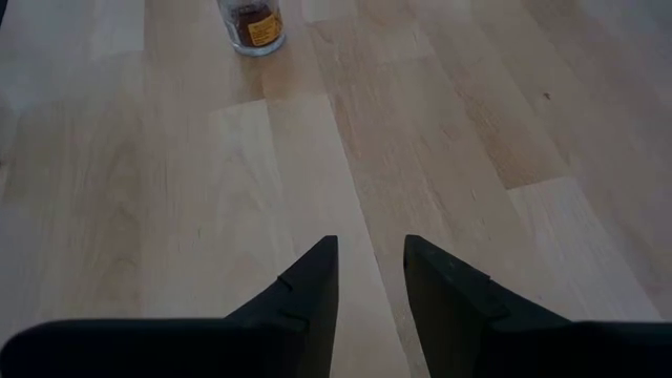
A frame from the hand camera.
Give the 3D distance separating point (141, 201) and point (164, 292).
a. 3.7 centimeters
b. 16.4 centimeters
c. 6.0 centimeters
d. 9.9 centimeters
c
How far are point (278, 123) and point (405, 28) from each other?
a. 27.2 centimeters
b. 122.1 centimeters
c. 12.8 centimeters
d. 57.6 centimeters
c
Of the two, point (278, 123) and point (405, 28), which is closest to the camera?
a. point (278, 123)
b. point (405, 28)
a
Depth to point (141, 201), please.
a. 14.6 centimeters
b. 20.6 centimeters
b
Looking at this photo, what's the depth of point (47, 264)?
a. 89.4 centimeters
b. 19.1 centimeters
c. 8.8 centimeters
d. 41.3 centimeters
b
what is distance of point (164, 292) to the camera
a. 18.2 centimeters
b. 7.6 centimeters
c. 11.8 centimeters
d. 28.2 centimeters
a
